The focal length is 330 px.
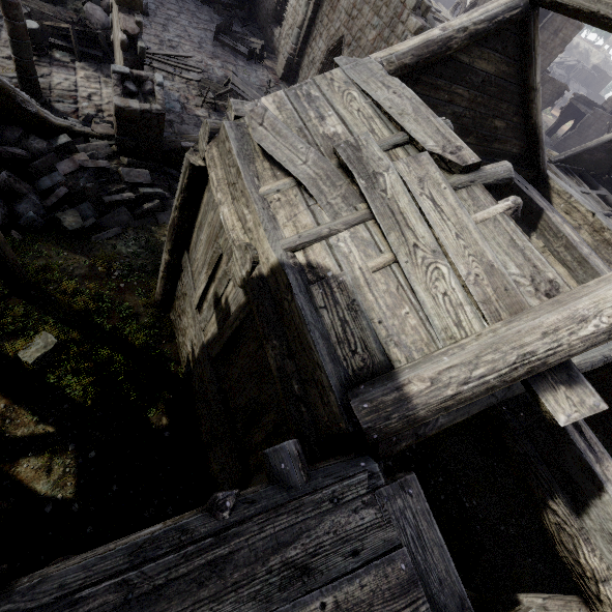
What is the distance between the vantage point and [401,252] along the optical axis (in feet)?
10.6

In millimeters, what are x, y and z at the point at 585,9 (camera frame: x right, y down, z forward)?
(3822, -4057, 4535)

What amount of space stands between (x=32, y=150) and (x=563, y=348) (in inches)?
498

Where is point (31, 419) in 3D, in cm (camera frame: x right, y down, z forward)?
(-515, 213, 616)

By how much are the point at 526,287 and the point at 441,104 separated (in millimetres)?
4723

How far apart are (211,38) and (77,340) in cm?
2066

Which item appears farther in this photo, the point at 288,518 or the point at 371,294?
the point at 371,294

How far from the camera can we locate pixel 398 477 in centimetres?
247

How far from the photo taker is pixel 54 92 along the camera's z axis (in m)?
12.1

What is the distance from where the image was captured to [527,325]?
2.55 meters

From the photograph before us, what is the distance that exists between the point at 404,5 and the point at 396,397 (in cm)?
1589

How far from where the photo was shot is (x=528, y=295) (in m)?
3.07

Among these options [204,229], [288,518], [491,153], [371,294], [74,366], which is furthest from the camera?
[491,153]

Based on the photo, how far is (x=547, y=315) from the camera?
8.38 ft

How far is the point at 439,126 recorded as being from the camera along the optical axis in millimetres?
3898

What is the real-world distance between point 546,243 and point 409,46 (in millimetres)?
4798

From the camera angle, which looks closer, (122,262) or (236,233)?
(236,233)

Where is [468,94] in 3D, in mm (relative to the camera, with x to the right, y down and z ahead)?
(3052, -3977, 6215)

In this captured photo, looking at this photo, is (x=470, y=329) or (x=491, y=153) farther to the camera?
(x=491, y=153)

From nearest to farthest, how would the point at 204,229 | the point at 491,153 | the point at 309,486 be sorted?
the point at 309,486 → the point at 204,229 → the point at 491,153

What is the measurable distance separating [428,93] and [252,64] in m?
18.2

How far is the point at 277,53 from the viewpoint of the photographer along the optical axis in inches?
846

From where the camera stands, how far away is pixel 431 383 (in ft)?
8.16
